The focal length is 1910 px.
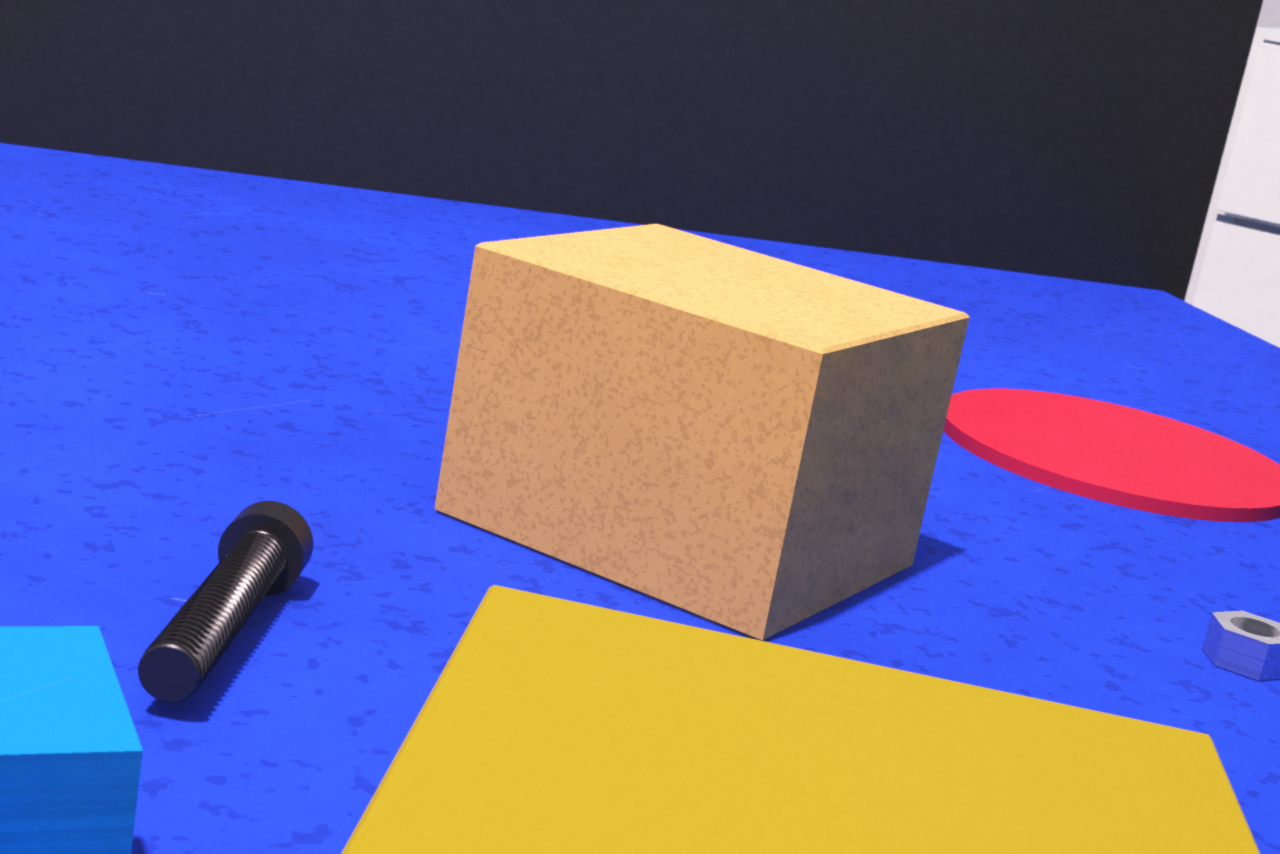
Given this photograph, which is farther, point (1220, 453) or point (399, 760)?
point (1220, 453)

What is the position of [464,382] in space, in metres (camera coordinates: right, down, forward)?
(-0.036, -0.009, 0.393)

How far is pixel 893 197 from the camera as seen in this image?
801mm

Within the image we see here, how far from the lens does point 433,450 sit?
44.3 cm

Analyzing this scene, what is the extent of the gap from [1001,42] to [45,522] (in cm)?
53.7

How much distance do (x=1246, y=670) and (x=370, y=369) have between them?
23.2 cm

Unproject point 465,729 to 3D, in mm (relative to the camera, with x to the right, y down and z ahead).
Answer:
(-22, 37, 236)

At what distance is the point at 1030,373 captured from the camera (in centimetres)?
63.7

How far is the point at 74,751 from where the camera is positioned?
20.8 cm

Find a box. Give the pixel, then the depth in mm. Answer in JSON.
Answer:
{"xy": [697, 419], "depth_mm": 364}

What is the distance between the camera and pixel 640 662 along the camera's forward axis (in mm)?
265

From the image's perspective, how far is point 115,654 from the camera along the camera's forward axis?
1.017 feet

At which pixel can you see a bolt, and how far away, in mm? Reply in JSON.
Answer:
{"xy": [227, 597], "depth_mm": 311}

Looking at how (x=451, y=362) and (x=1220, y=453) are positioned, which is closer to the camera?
(x=451, y=362)

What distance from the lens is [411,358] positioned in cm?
51.6

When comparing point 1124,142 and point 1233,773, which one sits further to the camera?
point 1124,142

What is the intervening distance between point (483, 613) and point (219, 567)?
69 mm

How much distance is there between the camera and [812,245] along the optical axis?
0.80 meters

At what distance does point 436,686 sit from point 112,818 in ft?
0.16
